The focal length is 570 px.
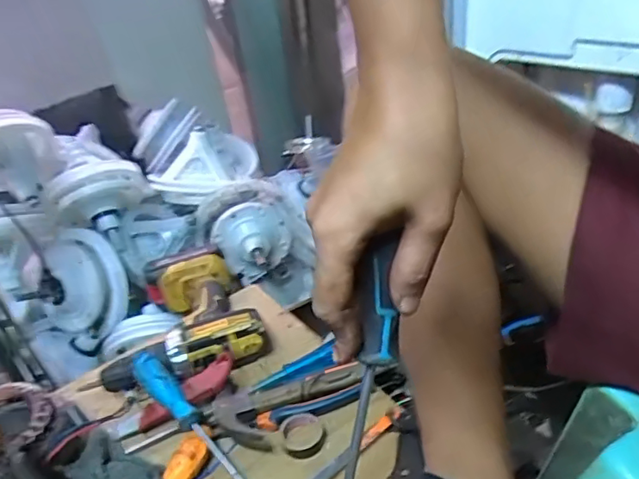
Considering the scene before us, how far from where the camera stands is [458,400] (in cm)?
42.4

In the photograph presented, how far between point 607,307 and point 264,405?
1.130 ft

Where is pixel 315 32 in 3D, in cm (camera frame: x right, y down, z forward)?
(-0.8, -45.5, 132.5)

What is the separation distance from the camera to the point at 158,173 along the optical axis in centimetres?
99.7

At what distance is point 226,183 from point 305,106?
609mm

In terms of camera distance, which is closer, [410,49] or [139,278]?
[410,49]

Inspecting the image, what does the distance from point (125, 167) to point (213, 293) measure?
0.228m

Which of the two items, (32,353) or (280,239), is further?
(280,239)

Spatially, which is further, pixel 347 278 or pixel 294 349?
pixel 294 349

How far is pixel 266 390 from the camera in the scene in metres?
0.617

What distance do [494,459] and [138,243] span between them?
625 millimetres

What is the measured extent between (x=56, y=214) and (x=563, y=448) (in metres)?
0.734

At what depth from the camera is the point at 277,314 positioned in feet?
2.419

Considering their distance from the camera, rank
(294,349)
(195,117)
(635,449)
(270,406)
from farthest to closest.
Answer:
1. (195,117)
2. (294,349)
3. (270,406)
4. (635,449)

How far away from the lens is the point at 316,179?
1.138m

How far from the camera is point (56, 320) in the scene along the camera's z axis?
0.829 m

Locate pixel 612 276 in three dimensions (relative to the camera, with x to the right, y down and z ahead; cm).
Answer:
(21.6, 2.8, 41.4)

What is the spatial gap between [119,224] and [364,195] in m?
0.655

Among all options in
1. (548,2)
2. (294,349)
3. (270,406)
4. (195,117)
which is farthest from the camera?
(195,117)

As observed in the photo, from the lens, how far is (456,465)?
16.41 inches

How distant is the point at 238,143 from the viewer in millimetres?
1094

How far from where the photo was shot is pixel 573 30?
85.2cm

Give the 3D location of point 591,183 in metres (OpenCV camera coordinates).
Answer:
(0.213, -0.042, 0.448)
